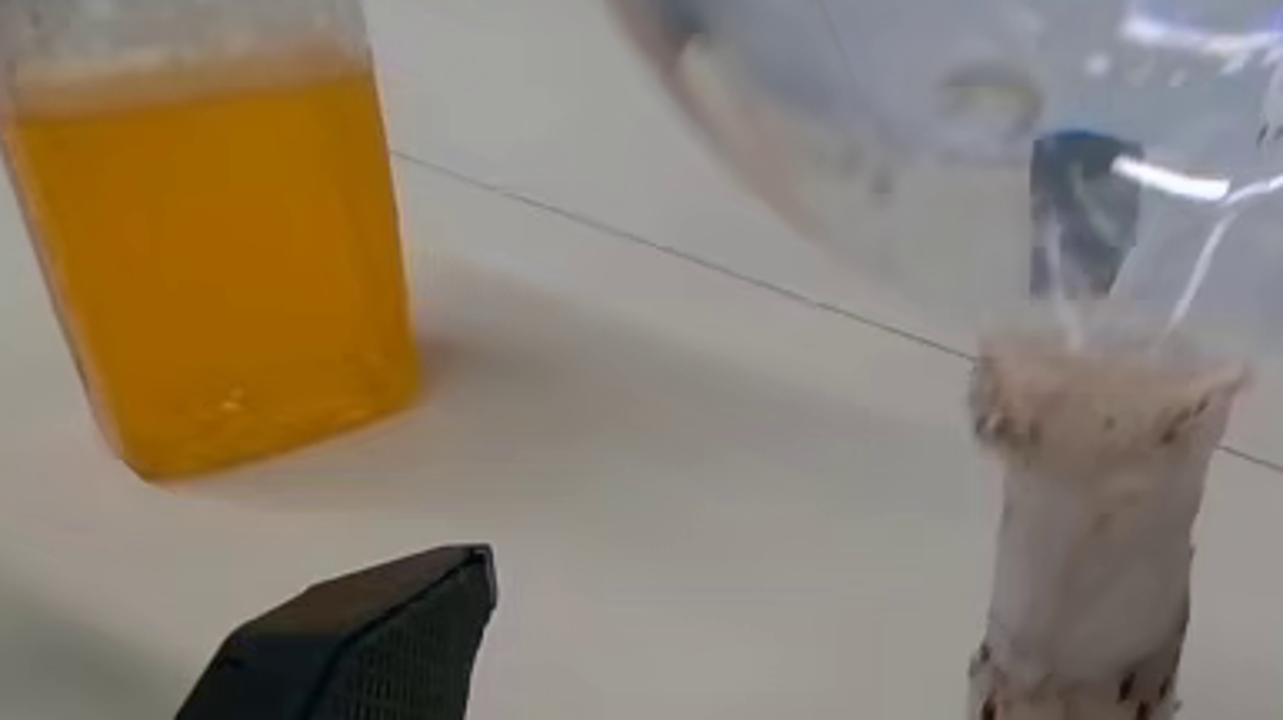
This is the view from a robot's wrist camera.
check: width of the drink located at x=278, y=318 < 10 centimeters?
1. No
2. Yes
2
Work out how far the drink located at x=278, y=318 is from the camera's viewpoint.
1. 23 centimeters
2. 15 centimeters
1
